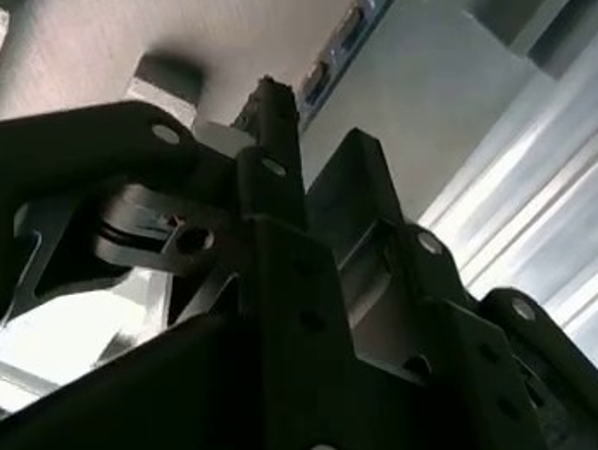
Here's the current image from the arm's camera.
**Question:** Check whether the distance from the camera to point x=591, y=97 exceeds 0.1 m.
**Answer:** Yes.

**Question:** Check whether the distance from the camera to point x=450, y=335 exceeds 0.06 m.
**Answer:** Yes.

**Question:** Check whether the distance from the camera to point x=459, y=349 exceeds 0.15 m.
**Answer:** No.

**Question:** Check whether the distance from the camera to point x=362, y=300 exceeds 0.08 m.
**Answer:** Yes.

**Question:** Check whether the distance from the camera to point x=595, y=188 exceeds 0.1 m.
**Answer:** Yes.

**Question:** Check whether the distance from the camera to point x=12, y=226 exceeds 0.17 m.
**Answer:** No.

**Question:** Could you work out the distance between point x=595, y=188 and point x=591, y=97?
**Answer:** Roughly 0.03 m in a straight line.

